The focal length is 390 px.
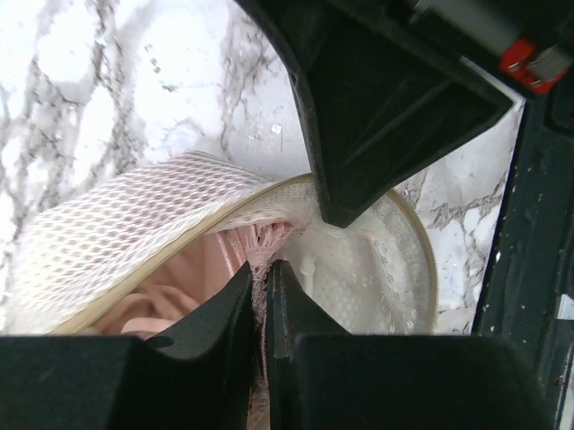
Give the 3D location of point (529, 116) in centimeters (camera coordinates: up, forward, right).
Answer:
(7.0, 27.3, 17.0)

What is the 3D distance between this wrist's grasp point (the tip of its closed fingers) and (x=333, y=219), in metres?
0.035

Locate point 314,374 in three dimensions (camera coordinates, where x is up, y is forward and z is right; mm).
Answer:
(-13, 32, 2)

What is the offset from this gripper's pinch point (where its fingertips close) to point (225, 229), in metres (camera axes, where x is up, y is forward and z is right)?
(0.014, 0.008, -0.016)

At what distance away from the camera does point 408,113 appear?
0.398 ft

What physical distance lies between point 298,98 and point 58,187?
0.755 feet

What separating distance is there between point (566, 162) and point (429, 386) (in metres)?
0.301

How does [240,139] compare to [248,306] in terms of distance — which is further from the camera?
[240,139]

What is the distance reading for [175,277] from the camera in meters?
0.163

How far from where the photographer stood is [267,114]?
0.911 feet

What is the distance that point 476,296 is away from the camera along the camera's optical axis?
10.11 inches

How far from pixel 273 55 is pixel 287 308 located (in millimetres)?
236

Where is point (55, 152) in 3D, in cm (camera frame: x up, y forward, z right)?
(4.5, 27.7, -16.7)

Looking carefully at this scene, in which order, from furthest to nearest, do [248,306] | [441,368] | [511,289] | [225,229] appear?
[511,289] > [225,229] > [248,306] > [441,368]

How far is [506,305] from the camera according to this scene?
25.6 cm

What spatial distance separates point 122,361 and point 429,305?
0.199 metres

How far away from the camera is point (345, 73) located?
0.113 m

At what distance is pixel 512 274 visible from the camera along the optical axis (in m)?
0.259

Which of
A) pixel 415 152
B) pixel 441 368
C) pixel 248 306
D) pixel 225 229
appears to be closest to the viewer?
pixel 441 368

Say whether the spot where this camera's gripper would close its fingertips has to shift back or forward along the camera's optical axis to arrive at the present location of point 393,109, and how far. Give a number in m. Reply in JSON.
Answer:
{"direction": "back", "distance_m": 0.027}

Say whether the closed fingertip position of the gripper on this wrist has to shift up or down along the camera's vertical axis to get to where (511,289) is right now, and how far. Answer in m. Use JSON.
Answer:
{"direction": "down", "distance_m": 0.029}

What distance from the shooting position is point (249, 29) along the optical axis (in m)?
0.287

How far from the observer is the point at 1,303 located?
0.863 feet

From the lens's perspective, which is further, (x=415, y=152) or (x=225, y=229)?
(x=225, y=229)

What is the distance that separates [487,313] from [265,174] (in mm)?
175

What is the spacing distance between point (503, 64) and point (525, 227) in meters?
0.203

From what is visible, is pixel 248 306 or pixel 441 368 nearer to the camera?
pixel 441 368
